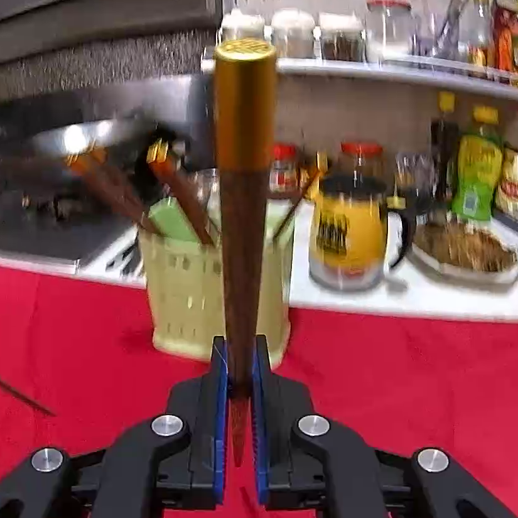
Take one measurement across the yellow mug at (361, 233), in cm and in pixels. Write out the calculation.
Real size ≈ 14.4 cm
Opposite edges: (354, 289), (370, 177)
Size in the image = √((370 − 354)² + (289 − 177)²) = 113 px
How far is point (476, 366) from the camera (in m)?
0.340
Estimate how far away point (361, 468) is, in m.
0.062
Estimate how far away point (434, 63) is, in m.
0.560
